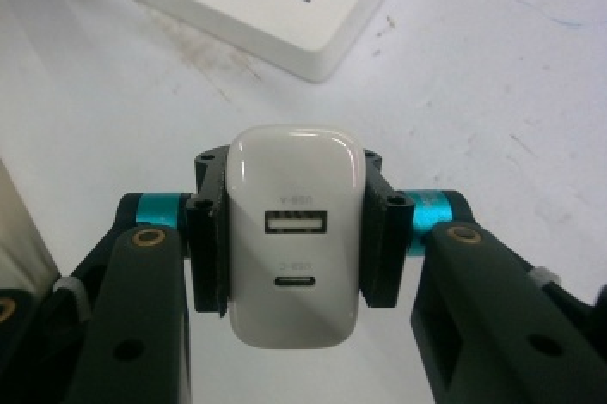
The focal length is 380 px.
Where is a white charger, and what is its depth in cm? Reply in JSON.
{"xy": [296, 171], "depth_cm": 9.3}
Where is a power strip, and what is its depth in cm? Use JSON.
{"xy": [296, 28], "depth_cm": 19.6}
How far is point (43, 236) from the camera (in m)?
0.23
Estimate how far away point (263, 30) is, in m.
0.20
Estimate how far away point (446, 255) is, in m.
0.07
